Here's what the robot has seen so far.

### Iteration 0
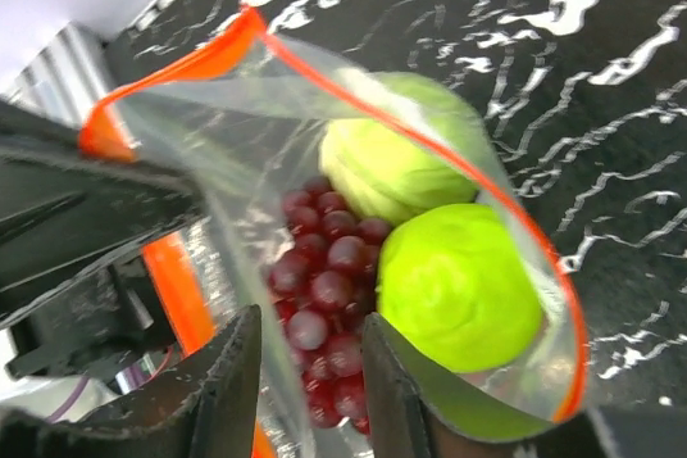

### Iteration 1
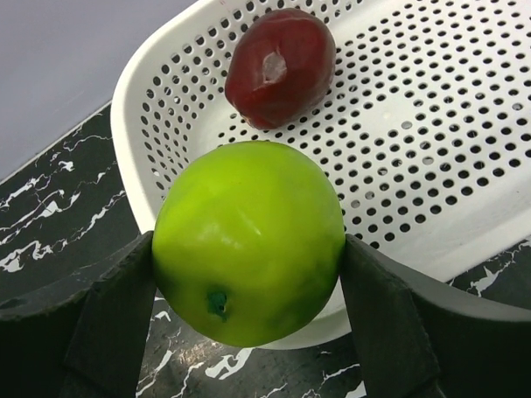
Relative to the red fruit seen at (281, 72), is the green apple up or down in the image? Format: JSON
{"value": "down"}
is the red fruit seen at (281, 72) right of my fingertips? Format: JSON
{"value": true}
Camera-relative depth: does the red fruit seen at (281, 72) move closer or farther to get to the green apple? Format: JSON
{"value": "closer"}
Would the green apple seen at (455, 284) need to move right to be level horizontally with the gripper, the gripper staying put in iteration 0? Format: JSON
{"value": false}
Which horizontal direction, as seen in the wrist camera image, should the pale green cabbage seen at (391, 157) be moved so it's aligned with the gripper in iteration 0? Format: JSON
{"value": "left"}
